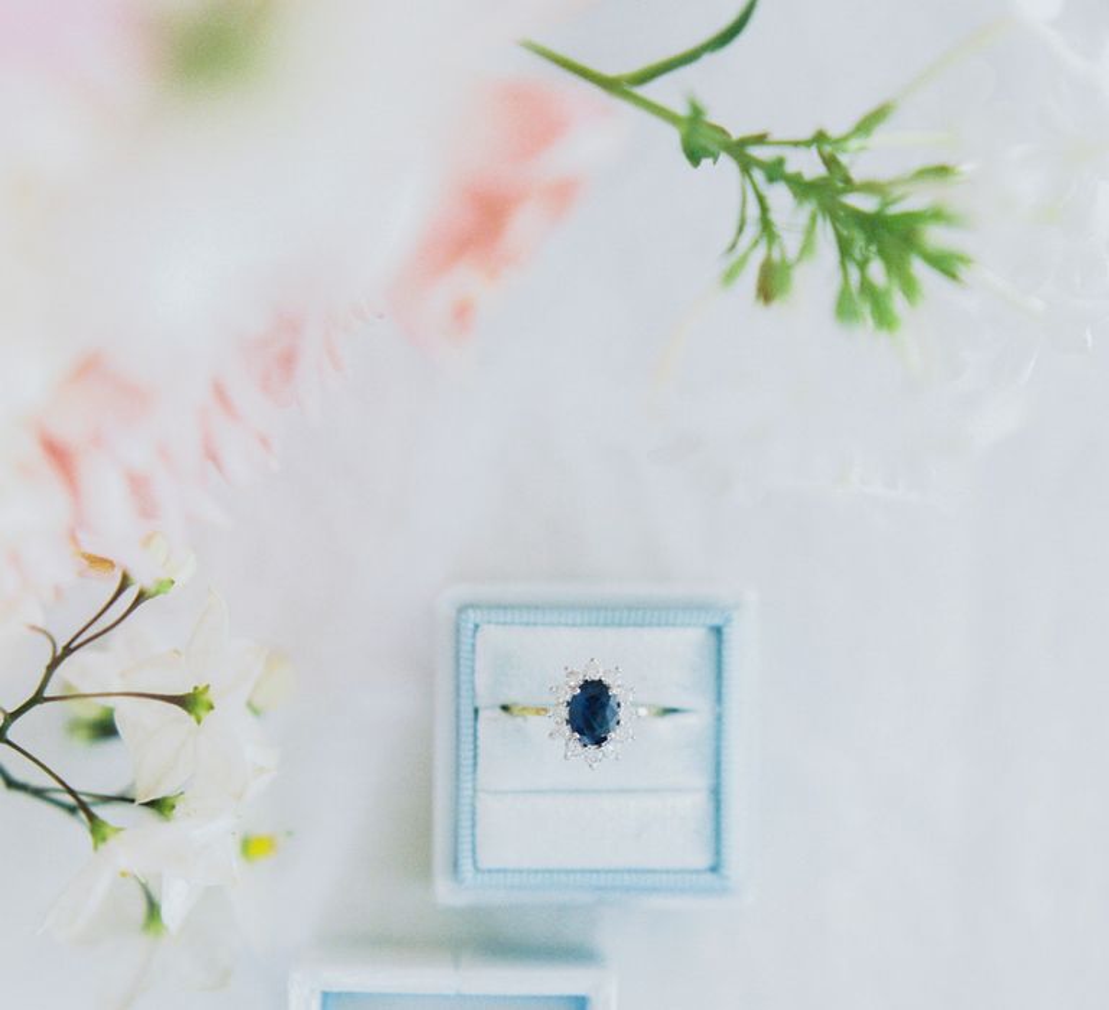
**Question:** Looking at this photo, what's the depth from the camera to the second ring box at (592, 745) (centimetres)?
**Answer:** about 28.7cm

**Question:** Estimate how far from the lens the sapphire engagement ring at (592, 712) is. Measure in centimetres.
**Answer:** about 28.4cm

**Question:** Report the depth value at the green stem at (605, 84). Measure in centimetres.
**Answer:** about 26.0cm

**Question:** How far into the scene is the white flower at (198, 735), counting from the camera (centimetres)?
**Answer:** about 25.8cm

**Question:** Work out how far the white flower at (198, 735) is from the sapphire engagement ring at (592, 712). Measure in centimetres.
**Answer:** about 6.4cm

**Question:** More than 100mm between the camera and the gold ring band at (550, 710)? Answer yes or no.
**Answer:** yes

